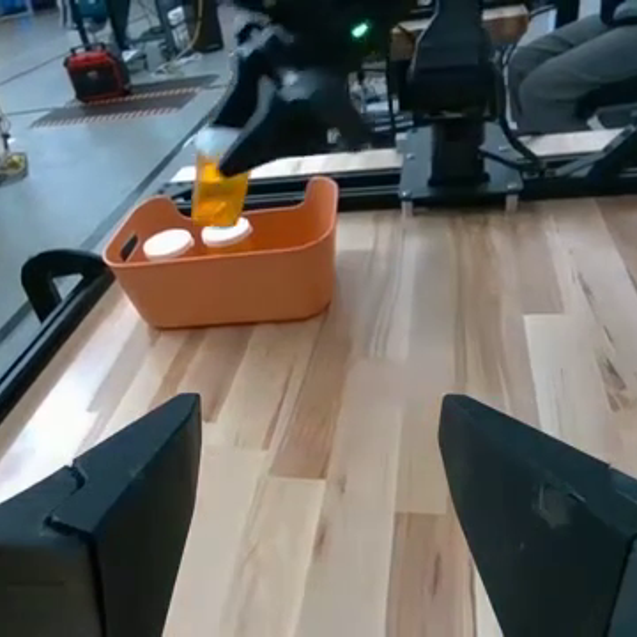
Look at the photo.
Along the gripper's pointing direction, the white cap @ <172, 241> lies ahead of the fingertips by 16 inches.
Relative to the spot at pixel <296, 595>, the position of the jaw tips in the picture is higher.
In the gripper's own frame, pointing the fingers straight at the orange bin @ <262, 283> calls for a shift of 1 inch to the left and 3 inches down.
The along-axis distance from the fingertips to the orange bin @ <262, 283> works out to 14 inches.
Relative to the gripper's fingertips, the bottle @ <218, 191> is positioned 2 inches to the left, 0 inches up and 13 inches forward.
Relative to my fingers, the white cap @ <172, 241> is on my left.
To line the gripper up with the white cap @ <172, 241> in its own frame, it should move 4 inches to the left and 2 inches down.
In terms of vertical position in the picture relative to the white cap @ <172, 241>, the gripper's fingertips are further down.
